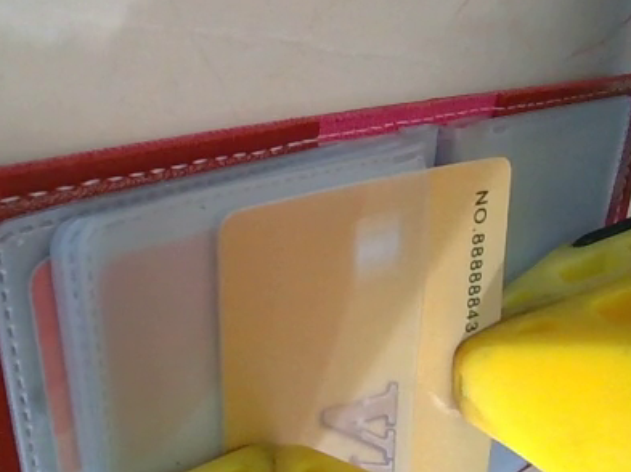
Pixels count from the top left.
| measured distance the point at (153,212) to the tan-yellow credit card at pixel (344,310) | 3.5 centimeters. |
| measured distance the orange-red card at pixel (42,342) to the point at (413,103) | 6.7 centimeters. |
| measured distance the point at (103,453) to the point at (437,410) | 6.4 centimeters. |
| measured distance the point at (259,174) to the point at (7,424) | 4.1 centimeters. |
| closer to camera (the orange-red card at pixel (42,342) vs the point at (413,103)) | The orange-red card at pixel (42,342). |
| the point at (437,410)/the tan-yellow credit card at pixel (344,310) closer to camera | The tan-yellow credit card at pixel (344,310). |
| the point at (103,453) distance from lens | 7.2 centimeters. |
